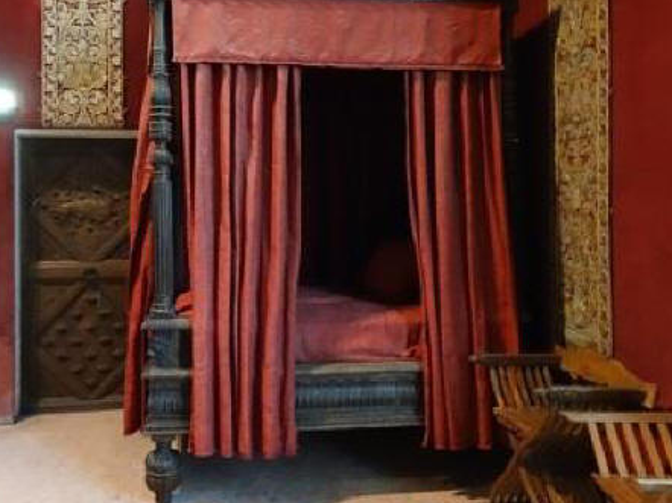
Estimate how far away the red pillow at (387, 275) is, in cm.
331.2
